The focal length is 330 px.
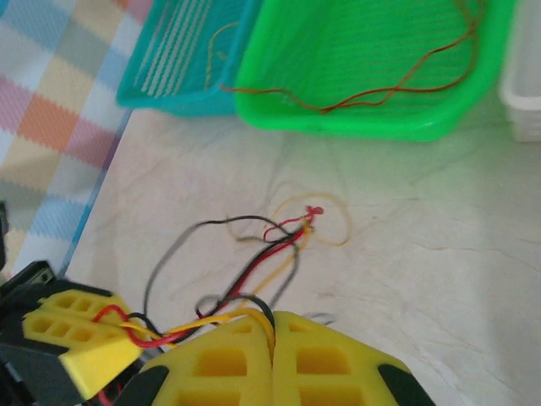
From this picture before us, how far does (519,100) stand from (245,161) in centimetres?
32.9

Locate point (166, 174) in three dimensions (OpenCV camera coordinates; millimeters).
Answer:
(-177, -52, 586)

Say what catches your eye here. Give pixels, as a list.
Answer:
- cables (288,236)

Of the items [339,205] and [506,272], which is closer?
[506,272]

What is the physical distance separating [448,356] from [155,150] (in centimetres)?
55.5

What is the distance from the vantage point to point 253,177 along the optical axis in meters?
0.468

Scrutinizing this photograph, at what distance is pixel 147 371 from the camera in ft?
0.207

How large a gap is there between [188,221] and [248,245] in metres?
0.129

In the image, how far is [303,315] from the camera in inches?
14.31

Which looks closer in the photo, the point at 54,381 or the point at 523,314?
the point at 54,381

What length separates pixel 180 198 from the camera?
54.4 centimetres

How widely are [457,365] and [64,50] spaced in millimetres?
818

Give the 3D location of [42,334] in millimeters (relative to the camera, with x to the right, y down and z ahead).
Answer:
(-122, 71, 179)

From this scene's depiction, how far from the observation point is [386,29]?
41.1cm

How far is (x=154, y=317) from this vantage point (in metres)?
0.494

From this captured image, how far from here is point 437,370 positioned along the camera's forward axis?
0.921 feet

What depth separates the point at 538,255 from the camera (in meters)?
0.266

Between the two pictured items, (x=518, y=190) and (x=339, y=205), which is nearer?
(x=518, y=190)
